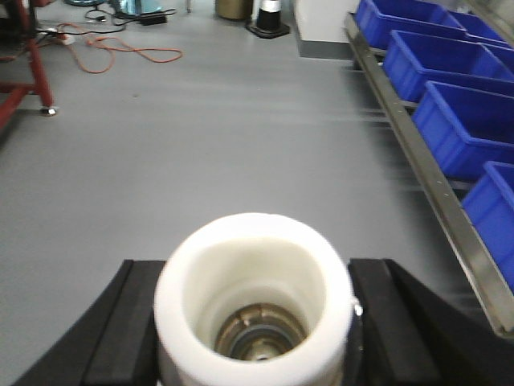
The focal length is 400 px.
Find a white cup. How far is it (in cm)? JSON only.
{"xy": [254, 298], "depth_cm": 12.0}
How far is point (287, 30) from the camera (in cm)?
277.4
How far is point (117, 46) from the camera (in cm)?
245.1
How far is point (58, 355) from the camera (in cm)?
8.1
